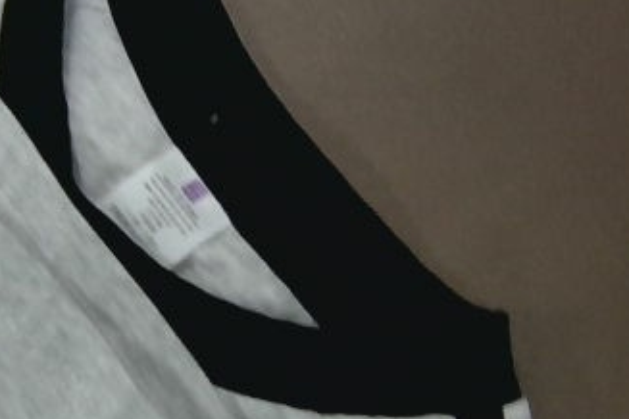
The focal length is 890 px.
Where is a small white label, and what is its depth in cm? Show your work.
Location: (164, 206)
Opposite edges: (135, 171), (193, 250)
Size in pixels = √((193 - 135)² + (250 - 171)²) = 98 px
Physical size ≈ 2.6 cm
Depth = focal length × physical size / size in pixels = 890 × 2.6 / 98 = 23.6 cm
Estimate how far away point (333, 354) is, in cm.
21.5
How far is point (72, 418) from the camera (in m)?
0.218
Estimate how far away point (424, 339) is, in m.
0.213
